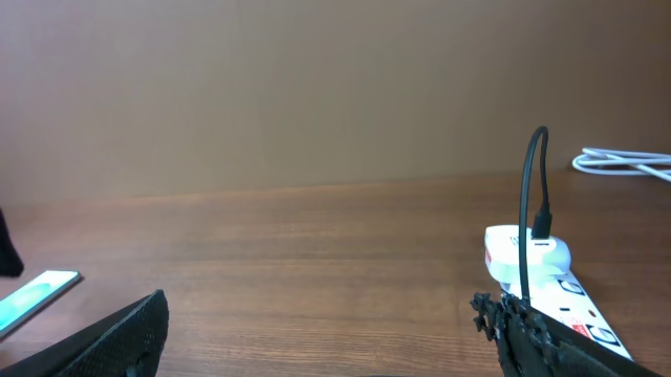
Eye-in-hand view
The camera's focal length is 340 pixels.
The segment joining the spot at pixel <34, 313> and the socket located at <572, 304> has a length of 589 millimeters.
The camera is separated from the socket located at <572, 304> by 289 millimeters.
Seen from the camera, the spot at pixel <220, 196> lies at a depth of 670 millimeters.
